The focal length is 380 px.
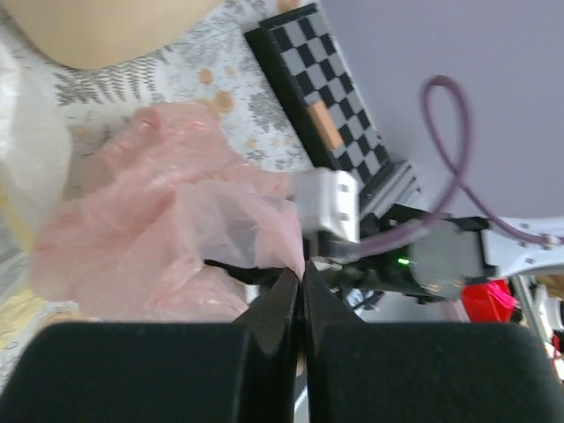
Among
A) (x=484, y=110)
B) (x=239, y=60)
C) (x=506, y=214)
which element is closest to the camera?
(x=239, y=60)

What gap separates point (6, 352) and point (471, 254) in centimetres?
39.3

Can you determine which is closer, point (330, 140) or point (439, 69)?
point (330, 140)

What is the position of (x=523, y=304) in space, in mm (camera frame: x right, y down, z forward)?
(834, 321, 1239)

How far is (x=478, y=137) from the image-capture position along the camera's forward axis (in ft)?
2.394

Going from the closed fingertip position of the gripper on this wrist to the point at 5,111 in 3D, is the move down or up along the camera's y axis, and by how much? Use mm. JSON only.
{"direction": "up", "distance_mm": 78}

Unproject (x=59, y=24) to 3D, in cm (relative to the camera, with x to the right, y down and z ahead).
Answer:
(-18.8, -15.9, 33.3)

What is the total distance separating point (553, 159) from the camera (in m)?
0.670

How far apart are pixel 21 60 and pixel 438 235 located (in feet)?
1.326

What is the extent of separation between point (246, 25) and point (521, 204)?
24.95 inches

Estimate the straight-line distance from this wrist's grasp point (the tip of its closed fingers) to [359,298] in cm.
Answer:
53.6

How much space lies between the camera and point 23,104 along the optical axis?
0.239 meters

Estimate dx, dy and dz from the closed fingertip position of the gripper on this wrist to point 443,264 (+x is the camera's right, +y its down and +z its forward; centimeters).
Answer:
(11.3, 2.0, 12.7)

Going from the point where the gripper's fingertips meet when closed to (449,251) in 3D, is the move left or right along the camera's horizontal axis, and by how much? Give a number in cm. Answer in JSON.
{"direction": "right", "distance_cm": 12.1}

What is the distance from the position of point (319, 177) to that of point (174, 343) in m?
0.214

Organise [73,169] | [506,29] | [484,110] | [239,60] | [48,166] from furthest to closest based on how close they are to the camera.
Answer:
[484,110]
[506,29]
[239,60]
[73,169]
[48,166]

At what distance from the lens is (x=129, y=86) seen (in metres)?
0.435

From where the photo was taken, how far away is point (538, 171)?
0.698 m

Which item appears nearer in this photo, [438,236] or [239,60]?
[438,236]

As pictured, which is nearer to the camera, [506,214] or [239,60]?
[239,60]

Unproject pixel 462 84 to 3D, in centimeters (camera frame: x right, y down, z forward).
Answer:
(34.5, -24.3, 70.0)

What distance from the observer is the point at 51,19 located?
1.103ft

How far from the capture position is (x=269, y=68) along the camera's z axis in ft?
1.872

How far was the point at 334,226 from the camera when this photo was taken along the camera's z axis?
0.236 m

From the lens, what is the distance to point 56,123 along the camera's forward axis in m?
0.272

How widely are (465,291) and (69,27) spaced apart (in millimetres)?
937

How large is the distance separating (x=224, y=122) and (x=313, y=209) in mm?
319
